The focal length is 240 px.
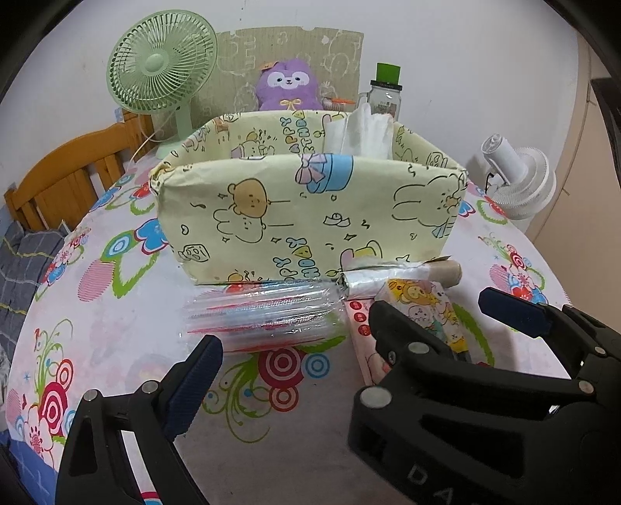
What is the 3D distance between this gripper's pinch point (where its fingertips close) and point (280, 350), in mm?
28

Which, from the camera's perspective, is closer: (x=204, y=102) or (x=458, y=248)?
(x=458, y=248)

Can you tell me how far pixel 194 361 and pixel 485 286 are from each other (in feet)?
0.77

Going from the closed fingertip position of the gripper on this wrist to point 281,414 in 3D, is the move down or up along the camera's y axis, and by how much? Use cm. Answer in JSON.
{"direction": "down", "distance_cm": 4.5}

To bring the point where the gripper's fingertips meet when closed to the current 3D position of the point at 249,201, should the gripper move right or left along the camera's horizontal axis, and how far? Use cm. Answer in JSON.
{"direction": "left", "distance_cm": 3.2}

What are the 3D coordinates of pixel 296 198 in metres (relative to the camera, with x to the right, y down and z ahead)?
(-0.008, -0.038, 0.119)

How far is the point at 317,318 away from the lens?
0.520 ft

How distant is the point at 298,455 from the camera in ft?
0.33

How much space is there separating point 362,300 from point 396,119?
1.545 ft

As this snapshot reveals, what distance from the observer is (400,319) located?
8.8 centimetres

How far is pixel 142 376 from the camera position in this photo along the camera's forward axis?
0.393ft

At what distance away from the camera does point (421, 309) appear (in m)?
0.12

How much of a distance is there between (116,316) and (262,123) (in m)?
0.23

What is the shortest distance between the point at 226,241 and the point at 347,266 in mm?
83

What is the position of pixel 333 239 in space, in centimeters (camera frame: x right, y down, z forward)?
(1.3, -1.9, 14.5)

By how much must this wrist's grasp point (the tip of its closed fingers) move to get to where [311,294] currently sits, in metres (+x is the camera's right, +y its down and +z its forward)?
(-0.001, -0.018, 0.039)

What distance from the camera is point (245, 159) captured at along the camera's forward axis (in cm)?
10.4

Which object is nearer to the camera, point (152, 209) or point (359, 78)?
point (152, 209)

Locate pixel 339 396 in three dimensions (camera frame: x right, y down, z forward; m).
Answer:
(0.016, 0.073, 0.124)

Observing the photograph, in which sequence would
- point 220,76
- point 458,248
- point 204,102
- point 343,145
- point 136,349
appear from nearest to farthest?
point 136,349
point 343,145
point 458,248
point 220,76
point 204,102

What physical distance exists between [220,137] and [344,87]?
0.47m

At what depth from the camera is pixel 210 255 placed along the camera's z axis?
14.5 cm

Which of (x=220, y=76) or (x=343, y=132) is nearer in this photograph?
(x=343, y=132)

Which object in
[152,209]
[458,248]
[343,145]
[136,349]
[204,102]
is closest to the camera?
[136,349]

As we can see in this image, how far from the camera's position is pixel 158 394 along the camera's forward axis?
6.1cm

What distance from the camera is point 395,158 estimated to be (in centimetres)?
20.6
